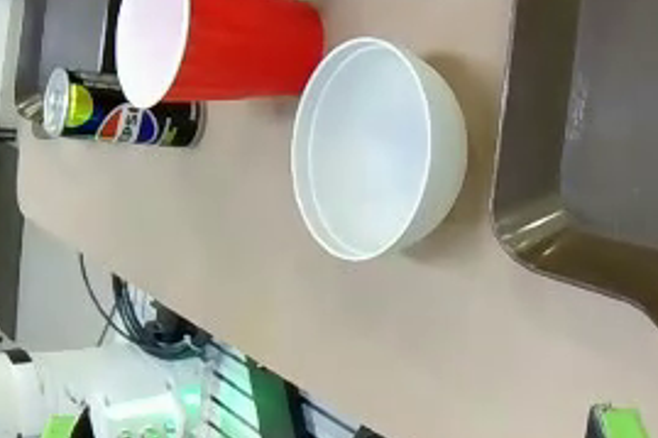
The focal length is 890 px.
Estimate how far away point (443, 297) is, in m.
0.460
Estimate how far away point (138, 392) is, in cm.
95.8
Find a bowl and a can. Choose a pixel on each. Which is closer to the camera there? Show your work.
Bowl: pixel (380, 145), depth ≈ 49.3 cm
Can: pixel (86, 108), depth ≈ 62.0 cm
Comparison: 49.3 < 62.0
Answer: bowl
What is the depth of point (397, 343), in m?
0.489
